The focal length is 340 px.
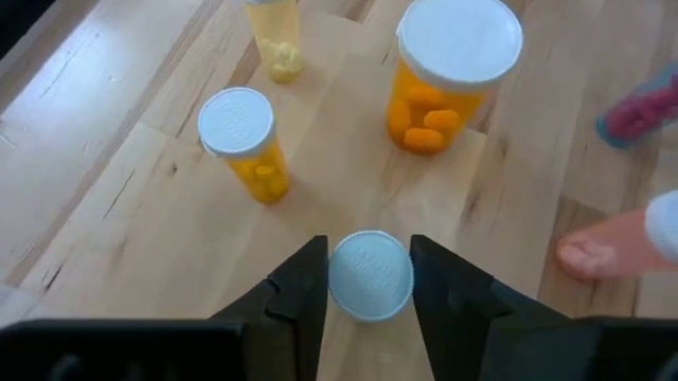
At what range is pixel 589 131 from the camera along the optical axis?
192 mm

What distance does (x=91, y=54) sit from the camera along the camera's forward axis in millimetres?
205

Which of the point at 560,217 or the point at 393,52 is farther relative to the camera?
the point at 393,52

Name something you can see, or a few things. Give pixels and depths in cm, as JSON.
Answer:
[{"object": "white-capped bottle", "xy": [370, 276], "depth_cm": 9.9}, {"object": "larger orange bottle", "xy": [453, 72], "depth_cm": 12.3}, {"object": "small orange bottle", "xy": [246, 142], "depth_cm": 11.8}]

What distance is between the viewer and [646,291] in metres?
0.16

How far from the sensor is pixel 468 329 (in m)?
0.07

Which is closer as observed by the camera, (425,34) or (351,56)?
(425,34)

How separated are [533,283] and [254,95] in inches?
6.11

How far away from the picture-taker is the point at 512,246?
174 millimetres

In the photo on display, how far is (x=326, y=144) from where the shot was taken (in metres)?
0.19

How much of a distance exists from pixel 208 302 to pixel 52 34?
0.20 metres

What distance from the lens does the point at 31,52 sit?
20.5 cm

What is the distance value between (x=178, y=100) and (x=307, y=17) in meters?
0.10

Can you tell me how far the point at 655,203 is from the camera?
117 millimetres

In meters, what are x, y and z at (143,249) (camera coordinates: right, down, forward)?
(-0.098, 0.028, 0.169)

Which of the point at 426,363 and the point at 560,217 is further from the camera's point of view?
the point at 560,217

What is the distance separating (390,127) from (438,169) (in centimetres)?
3.4

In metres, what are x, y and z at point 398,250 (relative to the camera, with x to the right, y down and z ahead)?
(0.017, 0.017, 0.102)
